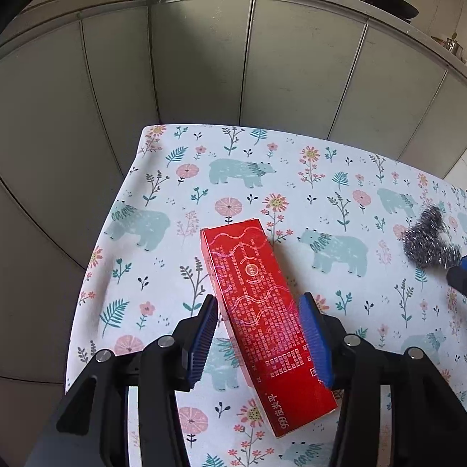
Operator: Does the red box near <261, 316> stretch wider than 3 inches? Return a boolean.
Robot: False
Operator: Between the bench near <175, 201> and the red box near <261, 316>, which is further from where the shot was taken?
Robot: bench
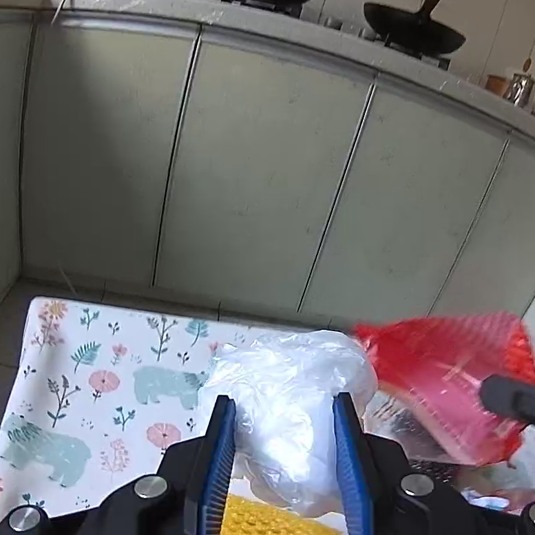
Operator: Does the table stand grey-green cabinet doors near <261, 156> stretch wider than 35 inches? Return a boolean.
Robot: False
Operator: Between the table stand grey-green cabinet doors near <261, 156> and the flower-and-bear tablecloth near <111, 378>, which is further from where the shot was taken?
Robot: table stand grey-green cabinet doors
